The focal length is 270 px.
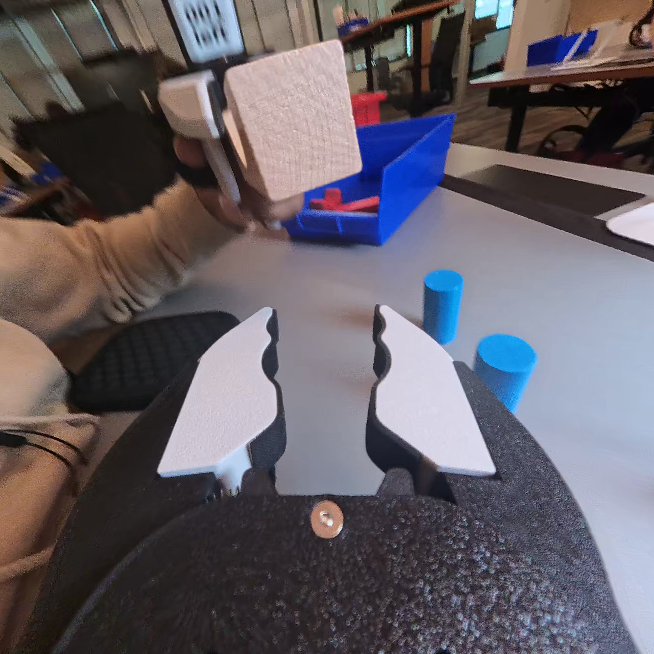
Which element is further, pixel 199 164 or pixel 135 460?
pixel 199 164

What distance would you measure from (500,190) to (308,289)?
369mm

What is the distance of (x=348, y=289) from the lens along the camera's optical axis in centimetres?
34.1

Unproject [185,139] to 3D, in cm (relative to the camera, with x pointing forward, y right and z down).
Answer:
(15.1, -7.8, -10.3)

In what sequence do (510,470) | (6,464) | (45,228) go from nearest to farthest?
1. (510,470)
2. (6,464)
3. (45,228)

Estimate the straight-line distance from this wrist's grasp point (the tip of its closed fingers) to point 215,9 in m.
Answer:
0.215

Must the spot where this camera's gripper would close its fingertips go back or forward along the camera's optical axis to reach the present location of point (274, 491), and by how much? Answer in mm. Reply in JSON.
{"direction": "back", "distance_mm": 85}

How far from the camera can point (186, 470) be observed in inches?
2.41

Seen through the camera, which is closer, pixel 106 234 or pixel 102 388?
pixel 102 388

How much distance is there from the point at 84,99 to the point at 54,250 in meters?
6.702

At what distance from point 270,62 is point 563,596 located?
124 mm

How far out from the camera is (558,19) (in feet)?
11.381

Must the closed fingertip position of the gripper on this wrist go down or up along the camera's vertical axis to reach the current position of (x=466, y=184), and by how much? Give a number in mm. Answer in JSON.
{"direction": "up", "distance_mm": 249}

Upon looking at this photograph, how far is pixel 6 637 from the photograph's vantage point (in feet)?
0.498

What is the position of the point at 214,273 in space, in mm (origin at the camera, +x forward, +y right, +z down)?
(454, -187, -89)

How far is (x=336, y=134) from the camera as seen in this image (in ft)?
0.258

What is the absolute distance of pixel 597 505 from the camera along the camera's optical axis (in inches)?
5.86

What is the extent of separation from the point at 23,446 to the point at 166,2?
0.319 metres

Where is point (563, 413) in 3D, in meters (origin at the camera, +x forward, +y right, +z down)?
(0.186, 0.161, 0.059)

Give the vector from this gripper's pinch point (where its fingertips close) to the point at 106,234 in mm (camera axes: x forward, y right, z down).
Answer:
(195, -272, -106)

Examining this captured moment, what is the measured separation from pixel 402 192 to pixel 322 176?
1.154ft

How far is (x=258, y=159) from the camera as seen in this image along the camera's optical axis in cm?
7.5

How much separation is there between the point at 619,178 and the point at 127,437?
2.054ft

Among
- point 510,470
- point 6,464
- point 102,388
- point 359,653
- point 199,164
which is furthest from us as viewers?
point 102,388

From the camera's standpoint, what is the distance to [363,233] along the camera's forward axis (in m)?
0.382

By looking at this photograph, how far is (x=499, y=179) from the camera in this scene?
0.484m

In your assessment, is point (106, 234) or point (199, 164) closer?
point (199, 164)
